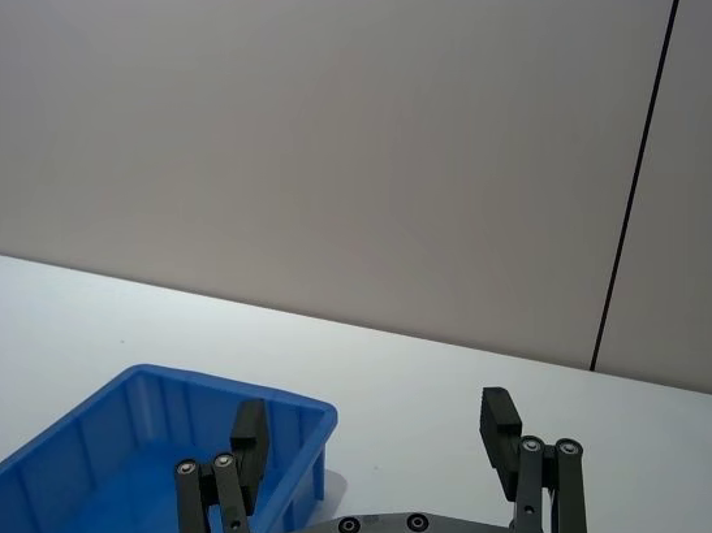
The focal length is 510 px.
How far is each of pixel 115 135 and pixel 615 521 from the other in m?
0.699

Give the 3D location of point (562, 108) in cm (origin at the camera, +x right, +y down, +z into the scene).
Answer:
(19.3, -14.8, 47.7)

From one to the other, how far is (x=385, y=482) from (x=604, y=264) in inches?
12.04

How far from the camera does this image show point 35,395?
0.489m

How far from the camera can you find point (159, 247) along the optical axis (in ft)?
2.368

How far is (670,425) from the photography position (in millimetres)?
457

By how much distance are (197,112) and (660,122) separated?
1.634 feet

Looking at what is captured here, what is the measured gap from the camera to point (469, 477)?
1.305 ft

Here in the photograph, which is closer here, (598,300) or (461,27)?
(461,27)

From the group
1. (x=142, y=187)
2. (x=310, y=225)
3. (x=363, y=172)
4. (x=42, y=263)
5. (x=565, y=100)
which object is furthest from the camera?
(x=42, y=263)

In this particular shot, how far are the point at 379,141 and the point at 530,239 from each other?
190 millimetres

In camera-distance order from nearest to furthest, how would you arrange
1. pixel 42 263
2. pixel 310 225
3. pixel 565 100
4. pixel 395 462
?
pixel 395 462, pixel 565 100, pixel 310 225, pixel 42 263

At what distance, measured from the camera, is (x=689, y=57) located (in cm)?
42.9

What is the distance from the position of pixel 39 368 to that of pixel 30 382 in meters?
0.027

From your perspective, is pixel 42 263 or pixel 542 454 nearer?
pixel 542 454

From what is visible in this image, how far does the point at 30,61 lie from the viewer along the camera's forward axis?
2.273 feet

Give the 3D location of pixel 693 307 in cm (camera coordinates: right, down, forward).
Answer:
(32.7, 4.0, 49.0)

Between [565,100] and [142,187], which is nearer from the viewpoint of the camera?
[565,100]

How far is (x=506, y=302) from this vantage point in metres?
0.560

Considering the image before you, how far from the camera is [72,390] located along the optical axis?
0.499 metres

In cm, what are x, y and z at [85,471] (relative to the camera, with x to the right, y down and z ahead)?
(-19.3, 14.6, 36.1)

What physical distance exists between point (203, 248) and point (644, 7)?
1.820ft

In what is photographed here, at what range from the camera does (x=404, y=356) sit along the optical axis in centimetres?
56.6
